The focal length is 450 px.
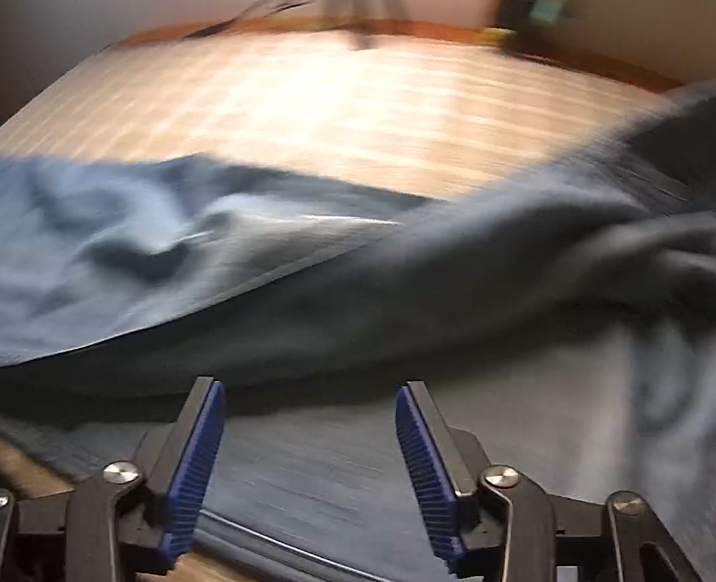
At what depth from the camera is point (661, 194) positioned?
0.217 meters

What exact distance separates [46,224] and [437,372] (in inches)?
12.26

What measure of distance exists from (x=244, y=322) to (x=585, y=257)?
0.169 meters

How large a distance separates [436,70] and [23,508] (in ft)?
1.506

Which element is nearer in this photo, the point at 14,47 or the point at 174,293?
the point at 174,293

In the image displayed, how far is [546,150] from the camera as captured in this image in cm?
32.2

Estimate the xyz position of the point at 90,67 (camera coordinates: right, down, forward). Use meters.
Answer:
(-0.401, -0.342, 0.537)

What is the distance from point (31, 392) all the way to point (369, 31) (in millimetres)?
509

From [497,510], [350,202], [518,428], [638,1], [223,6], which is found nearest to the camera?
[497,510]

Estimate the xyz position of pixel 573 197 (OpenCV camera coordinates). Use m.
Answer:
(0.113, -0.047, 0.211)

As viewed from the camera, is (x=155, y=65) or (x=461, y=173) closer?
(x=461, y=173)

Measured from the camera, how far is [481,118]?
35.1cm

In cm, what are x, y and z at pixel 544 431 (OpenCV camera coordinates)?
(8.3, 6.2, 18.0)

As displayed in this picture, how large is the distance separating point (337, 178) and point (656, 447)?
0.259 metres

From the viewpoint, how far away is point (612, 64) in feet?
1.437

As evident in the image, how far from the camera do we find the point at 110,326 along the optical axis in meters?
0.228

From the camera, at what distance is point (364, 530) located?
6.29 inches

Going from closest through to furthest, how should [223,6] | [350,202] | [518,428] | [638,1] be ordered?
1. [518,428]
2. [350,202]
3. [638,1]
4. [223,6]

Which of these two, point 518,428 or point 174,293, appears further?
point 174,293

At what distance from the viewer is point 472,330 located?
0.210 metres

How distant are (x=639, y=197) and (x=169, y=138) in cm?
37.1

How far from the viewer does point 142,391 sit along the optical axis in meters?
0.200

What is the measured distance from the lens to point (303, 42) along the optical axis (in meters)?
0.472
